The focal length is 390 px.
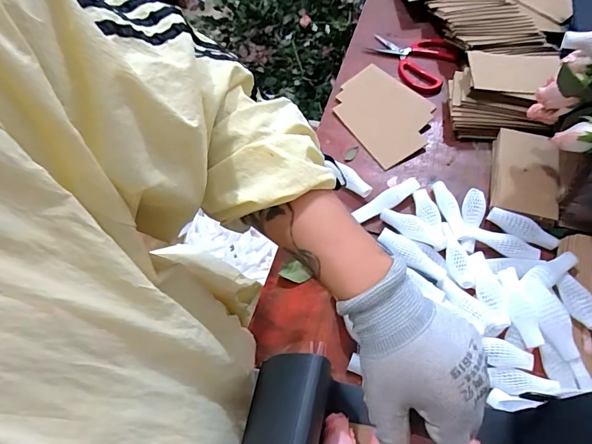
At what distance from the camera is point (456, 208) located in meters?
0.502

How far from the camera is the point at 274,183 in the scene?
10.74 inches

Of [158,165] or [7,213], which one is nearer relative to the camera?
[7,213]

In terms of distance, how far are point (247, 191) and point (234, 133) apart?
43mm

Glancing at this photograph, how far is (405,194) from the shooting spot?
51.5 cm

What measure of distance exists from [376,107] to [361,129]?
2.36 inches

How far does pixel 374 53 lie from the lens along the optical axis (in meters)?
0.687

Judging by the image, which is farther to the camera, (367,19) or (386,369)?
(367,19)

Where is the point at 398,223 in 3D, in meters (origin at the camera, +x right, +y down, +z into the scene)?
(0.133, 0.001, 0.492)

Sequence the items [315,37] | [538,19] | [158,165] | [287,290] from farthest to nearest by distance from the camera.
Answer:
1. [315,37]
2. [538,19]
3. [287,290]
4. [158,165]

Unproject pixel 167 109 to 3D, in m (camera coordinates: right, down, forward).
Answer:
(-0.072, -0.064, 0.231)

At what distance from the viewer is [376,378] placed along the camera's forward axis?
0.835ft

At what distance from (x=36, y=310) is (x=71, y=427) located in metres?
0.055

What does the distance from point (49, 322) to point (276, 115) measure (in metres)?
0.204

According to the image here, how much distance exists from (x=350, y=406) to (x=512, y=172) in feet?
1.226

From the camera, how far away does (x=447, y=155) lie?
0.568m

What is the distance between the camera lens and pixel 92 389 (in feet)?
0.627

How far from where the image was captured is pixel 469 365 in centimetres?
24.1

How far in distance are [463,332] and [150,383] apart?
20.2cm

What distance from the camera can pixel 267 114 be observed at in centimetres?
30.3

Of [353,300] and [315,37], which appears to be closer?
[353,300]

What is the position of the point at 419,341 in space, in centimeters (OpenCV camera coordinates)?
(8.1, 7.8, 24.7)

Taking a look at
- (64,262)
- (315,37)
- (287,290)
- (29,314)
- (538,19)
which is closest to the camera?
(29,314)
